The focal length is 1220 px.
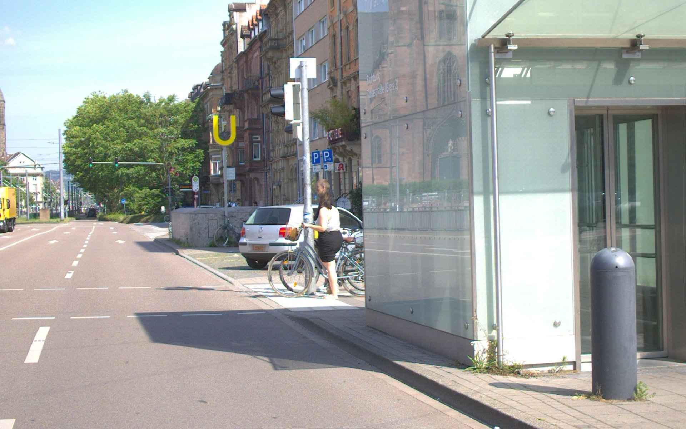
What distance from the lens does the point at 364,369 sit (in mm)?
10647

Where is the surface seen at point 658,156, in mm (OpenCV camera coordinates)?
(2715, -458, 10449)

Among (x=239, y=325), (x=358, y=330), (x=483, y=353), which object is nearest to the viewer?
(x=483, y=353)

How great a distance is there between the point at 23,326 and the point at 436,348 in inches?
238

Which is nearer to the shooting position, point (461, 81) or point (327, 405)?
point (327, 405)

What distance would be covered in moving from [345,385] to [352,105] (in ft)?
186

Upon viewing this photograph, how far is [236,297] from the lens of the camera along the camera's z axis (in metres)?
18.8

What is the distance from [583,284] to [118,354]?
15.5ft

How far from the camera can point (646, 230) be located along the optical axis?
10.4 m

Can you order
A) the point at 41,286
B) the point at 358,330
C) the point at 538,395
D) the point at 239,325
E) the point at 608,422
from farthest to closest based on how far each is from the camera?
the point at 41,286, the point at 239,325, the point at 358,330, the point at 538,395, the point at 608,422

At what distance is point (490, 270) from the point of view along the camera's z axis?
955 cm

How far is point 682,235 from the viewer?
1032cm

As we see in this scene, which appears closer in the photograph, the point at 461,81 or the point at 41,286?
the point at 461,81

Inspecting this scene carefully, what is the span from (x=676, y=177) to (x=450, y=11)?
2380 mm

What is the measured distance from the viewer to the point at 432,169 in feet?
35.0

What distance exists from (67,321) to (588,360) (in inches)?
298

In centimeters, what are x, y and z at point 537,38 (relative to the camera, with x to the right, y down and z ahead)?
(150, -130, 935)

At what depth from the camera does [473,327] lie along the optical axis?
9791 millimetres

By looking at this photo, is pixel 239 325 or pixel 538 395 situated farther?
pixel 239 325

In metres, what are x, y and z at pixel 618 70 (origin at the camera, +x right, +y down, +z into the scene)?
(2.22, -1.11, 9.79)

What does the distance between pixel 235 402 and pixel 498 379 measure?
2.00 m

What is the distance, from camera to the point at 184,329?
1396 cm

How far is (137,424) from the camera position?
8200mm
